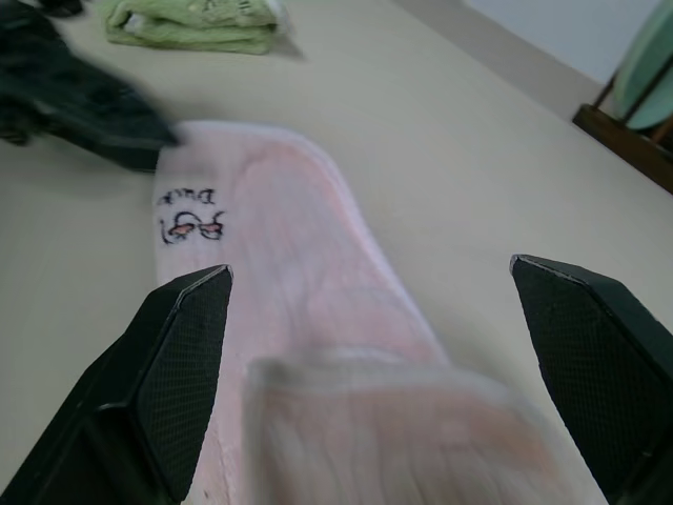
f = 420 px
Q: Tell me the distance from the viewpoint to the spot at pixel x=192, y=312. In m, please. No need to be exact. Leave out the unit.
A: 0.08
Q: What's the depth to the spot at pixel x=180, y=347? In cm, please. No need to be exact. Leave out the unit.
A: 7
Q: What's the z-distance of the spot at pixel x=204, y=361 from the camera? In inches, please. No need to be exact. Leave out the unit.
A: 3
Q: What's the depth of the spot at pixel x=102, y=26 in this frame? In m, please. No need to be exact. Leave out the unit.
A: 0.36
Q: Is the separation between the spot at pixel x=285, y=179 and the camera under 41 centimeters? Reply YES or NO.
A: YES.
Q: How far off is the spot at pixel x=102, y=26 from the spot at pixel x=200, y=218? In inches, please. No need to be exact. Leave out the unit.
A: 10
